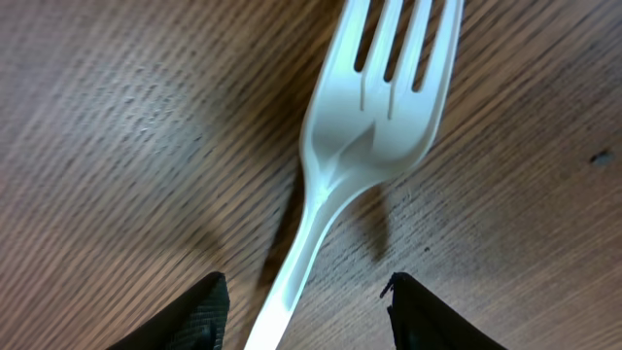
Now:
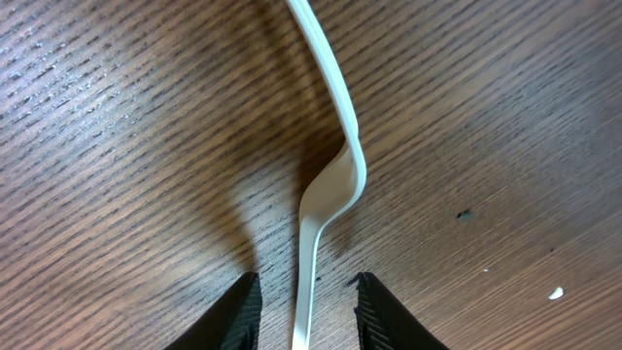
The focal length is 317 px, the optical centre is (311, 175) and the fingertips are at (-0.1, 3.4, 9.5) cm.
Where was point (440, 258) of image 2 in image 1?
[573, 212]
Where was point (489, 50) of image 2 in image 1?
out of view
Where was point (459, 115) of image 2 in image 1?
[578, 36]
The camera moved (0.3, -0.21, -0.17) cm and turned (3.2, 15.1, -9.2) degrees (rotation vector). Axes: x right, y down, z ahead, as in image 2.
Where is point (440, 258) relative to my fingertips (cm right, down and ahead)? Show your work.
In image 1: (573, 212)
Lens distortion: small
With the camera's turn undone = (573, 212) rotated by (-3.2, -15.1, 9.2) degrees = (449, 253)
Shift in x = 449 - 440 = 9 px, too small to triangulate
Estimated depth ≈ 12.1 cm
Right of the camera = (x - centre x) * depth / focal length = (440 - 311) * 12.1 / 317 = 4.9 cm
Down from the camera = (y - centre y) * depth / focal length = (258 - 175) * 12.1 / 317 = 3.2 cm
Offset = (right, down, depth) - fingertips = (4.9, 3.2, 12.1) - (-0.1, 3.4, 9.5) = (5.0, -0.2, 2.6) cm
Would closing now pinch that exact spot? no
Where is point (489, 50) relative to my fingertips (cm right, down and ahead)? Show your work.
In image 1: out of view, so can't triangulate
Estimated depth ≈ 8.8 cm
Right of the camera = (x - centre x) * depth / focal length = (489 - 311) * 8.8 / 317 = 4.9 cm
Down from the camera = (y - centre y) * depth / focal length = (50 - 175) * 8.8 / 317 = -3.5 cm
Offset = (right, down, depth) - fingertips = (4.9, -3.5, 8.8) - (-0.1, 3.4, 9.5) = (5.0, -6.9, -0.7) cm
Would closing now pinch that exact spot? no
